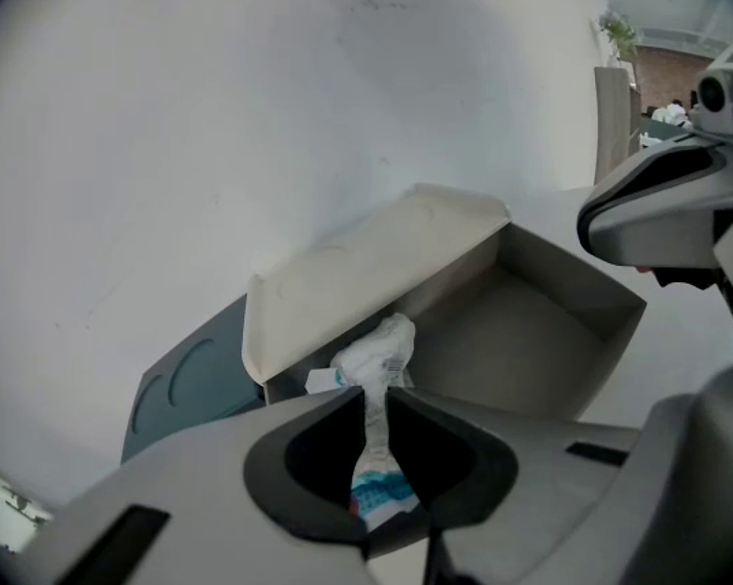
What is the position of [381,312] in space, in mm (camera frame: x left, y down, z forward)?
(-12, 16, 161)

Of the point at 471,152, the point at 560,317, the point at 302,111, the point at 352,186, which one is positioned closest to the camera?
the point at 560,317

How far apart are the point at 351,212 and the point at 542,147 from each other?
1.539 ft

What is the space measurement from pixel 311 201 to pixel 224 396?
0.672 ft

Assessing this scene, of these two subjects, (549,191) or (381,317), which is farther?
(549,191)

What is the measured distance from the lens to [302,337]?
143 millimetres

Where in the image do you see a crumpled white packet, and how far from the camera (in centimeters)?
(386, 349), 12.1 centimeters

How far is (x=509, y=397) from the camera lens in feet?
0.39

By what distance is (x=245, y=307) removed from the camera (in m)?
0.21

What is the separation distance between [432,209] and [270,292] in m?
0.19

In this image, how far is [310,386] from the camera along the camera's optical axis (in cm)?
12.2

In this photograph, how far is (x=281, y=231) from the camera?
21.8cm

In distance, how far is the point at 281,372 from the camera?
149 millimetres

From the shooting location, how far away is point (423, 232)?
7.02 inches

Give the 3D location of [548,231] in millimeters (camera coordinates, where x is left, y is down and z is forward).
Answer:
(-291, -98, 256)

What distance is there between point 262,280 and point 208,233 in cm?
7.8

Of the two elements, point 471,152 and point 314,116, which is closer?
point 314,116

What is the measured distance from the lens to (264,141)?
0.537 feet
